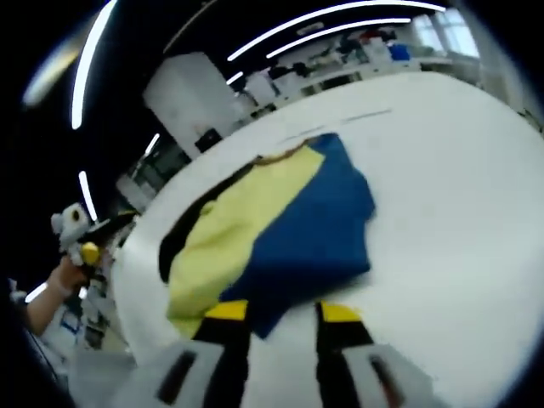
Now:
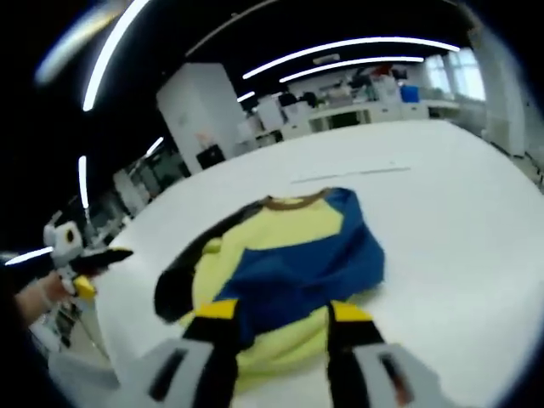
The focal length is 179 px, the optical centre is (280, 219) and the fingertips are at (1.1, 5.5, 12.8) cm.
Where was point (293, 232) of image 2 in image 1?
[278, 179]
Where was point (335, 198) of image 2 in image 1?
[318, 143]
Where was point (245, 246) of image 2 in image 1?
[235, 202]
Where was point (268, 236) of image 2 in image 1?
[256, 190]
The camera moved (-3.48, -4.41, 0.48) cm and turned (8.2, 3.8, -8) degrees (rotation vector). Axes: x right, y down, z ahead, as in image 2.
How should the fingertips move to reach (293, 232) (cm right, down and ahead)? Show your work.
Match in image 1: (278, 179)
Lens distortion: small
Corrected for the turn = (278, 179) rotated by (-8.2, -3.8, 8) degrees = (270, 204)
Disparity in y = 204 − 232 = -28 px
Pixels from centre = 204 − 219 = -15 px
Depth = (focal length × move down − pixels from centre × move ahead) ÷ disparity = (179 × (-4.41) − (-15) × 0.48) ÷ (-28) = (-789.39 − (-7.2)) ÷ (-28) = -782.19 ÷ (-28) = 27.9 cm
Right of the camera = (x − centre x) × depth ÷ focal length = (293 − 280) × 27.9 ÷ 179 = 2.0 cm
Down from the camera = (y − centre y) × depth ÷ focal length = (232 − 219) × 27.9 ÷ 179 = 2.0 cm
From the fingertips = (right, down, depth) − fingertips = (2.0, 2.0, 27.9) − (1.1, 5.5, 12.8) = (0.9, -3.5, 15.1) cm
Is that point where the fingertips would close? no
